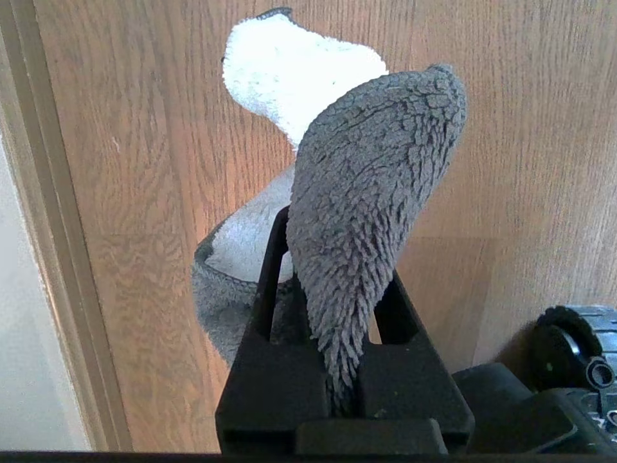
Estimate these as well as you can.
1. In terms of distance from the camera, does pixel [216, 42] exceed pixel [454, 291]?
No
2. between pixel [48, 313] and pixel [461, 365] which is further from camera
Pixel [461, 365]
3. Could you tell me how far apart pixel [216, 42] and pixel [454, 291] really are?
397 mm
4. closer to camera: pixel [28, 40] or pixel [171, 222]?
Pixel [28, 40]
5. How far off is pixel [225, 129] from whoever took this picture?
441 mm
6. Measure the straight-line distance from pixel [461, 365] to pixel [48, 313].
517 mm
